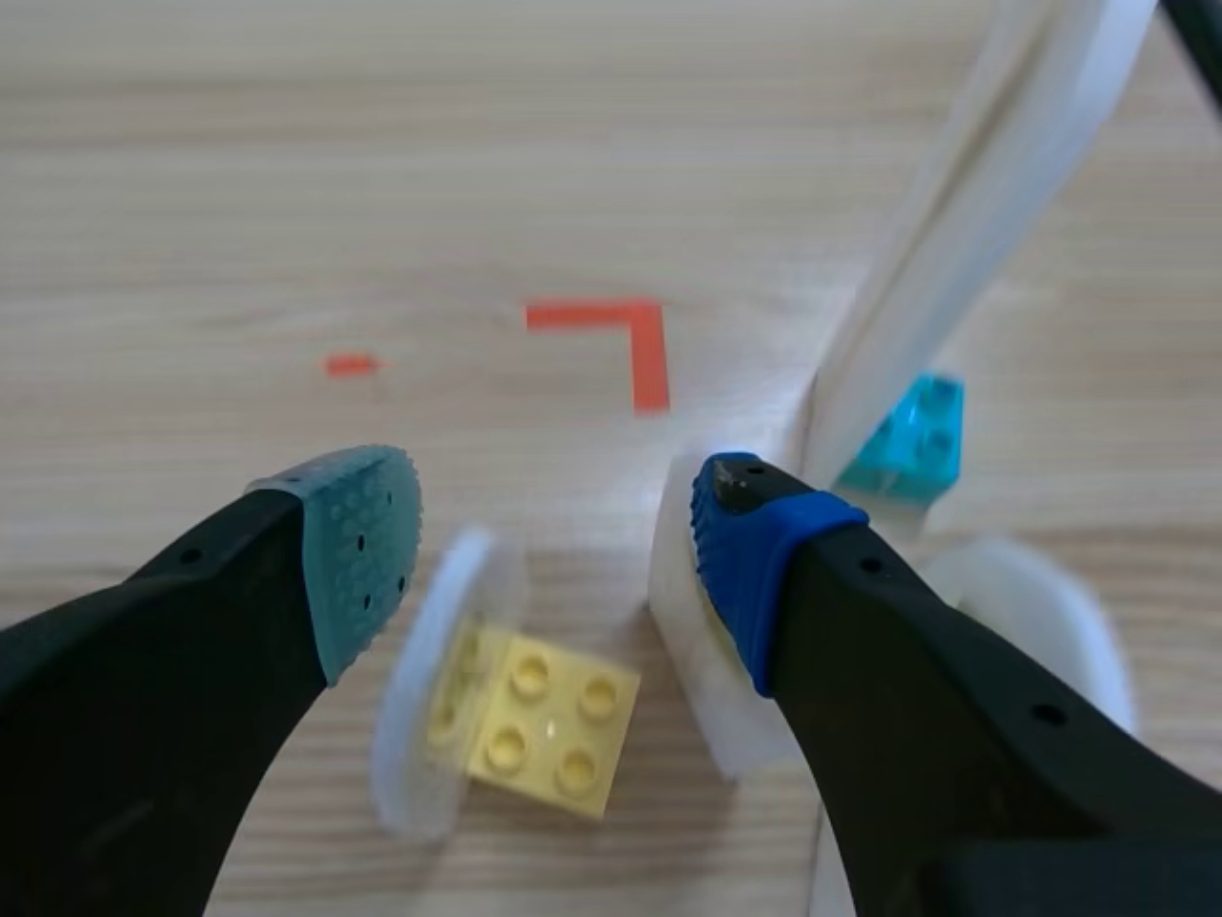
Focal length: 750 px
Question: Scanning the photo from its left edge to its right, does the centre come after or before the turquoise brick located at (905, 463)?
Answer: before

Question: The arm nudges the turquoise brick located at (905, 463) directly toward the small yellow block located at (554, 726). In which image direction does the turquoise brick located at (905, 463) move, right or left?
Answer: left

Question: Reading the picture as a north-up map, is the small yellow block located at (554, 726) further south than the turquoise brick located at (905, 463)?
Answer: yes

